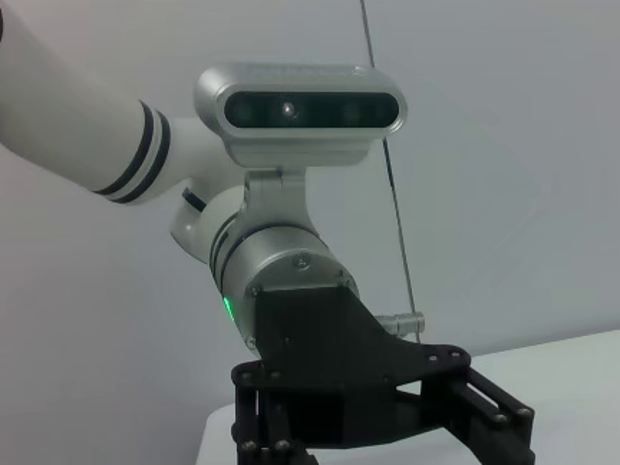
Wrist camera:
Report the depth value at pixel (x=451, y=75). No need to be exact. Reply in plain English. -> The distance from the camera to pixel (x=451, y=75) is 77 centimeters.
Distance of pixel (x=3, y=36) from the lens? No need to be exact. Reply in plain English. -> Pixel (x=3, y=36) sits 39 centimeters from the camera.
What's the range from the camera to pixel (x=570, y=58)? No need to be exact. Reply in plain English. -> Pixel (x=570, y=58) appears at a camera distance of 76 centimeters.
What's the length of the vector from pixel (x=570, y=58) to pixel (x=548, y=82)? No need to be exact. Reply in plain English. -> Straight-line distance, pixel (x=570, y=58) to pixel (x=548, y=82): 3 centimeters.
